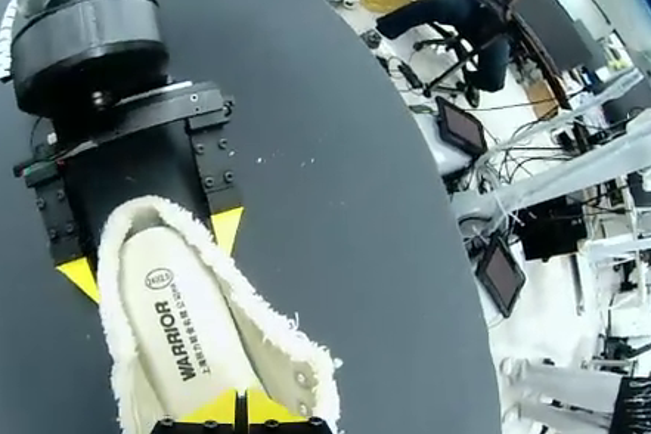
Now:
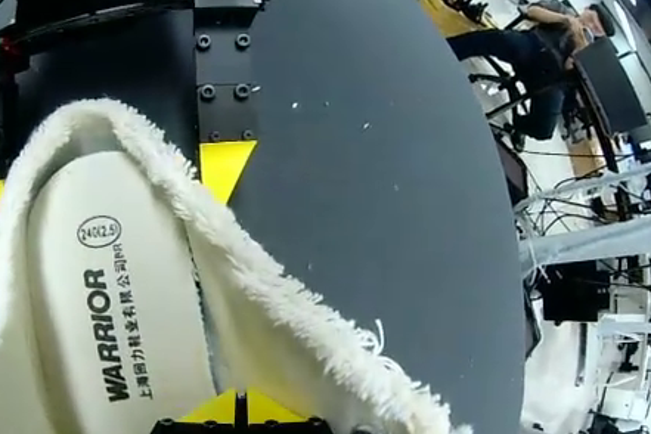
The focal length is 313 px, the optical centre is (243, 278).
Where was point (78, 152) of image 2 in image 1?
[135, 231]
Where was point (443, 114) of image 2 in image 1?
[374, 129]
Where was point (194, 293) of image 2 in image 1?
[225, 305]
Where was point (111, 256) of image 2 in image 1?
[170, 291]
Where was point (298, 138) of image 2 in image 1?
[268, 186]
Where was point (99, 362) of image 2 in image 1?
[173, 357]
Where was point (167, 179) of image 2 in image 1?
[197, 242]
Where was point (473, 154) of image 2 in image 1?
[403, 154]
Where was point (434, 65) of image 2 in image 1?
[363, 86]
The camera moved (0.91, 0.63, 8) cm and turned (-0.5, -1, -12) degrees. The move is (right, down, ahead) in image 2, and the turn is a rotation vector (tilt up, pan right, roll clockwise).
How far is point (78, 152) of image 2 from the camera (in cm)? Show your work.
In image 1: (135, 231)
Lens distortion: too large to triangulate
Estimated depth ≈ 9.8 cm
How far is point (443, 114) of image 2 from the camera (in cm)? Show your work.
In image 1: (374, 129)
Lens distortion: too large to triangulate
Estimated depth ≈ 17.1 cm
